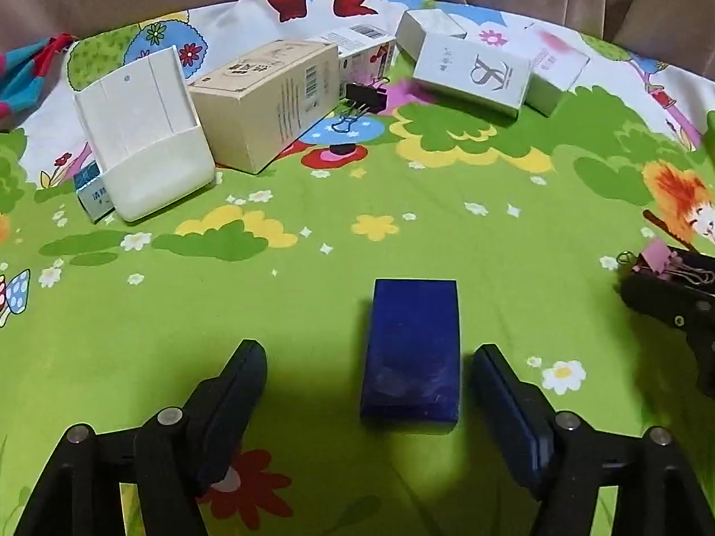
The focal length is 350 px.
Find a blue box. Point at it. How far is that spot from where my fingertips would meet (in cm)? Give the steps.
Where the fingertips would meet: at (367, 344), depth: about 13.1 cm
Blue box: at (413, 336), depth: about 10.6 cm
Ahead = object depth - fingertip depth = 10.6 - 13.1 = -2.5 cm
Right of the fingertips: about 1.4 cm
Down from the fingertips: about -0.9 cm
Total distance = sqrt(ahead^2 + right^2 + down^2) = sqrt((-2.5)^2 + 1.4^2 + (-0.9)^2) = 3.0 cm
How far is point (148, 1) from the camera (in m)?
0.23
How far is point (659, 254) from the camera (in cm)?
13.2
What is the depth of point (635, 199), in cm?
18.9
